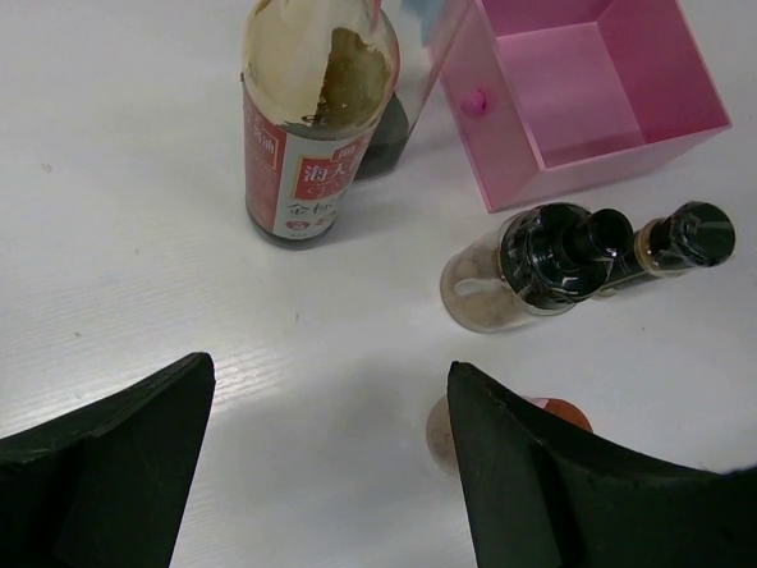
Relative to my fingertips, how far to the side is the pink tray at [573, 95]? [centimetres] 19.5 centimetres to the right
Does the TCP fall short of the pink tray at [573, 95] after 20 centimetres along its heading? Yes
